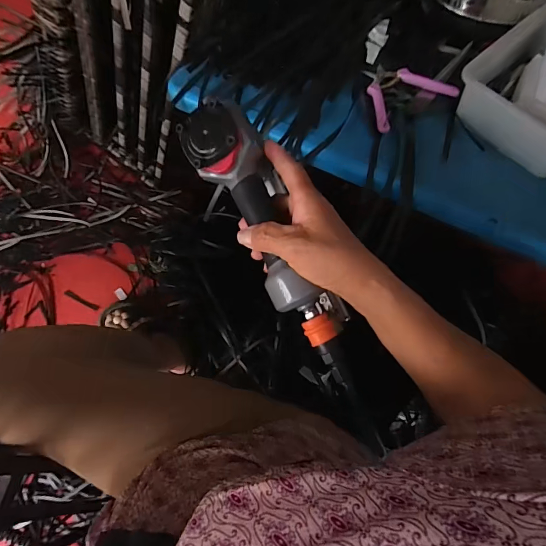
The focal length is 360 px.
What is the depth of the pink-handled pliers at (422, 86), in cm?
56.6
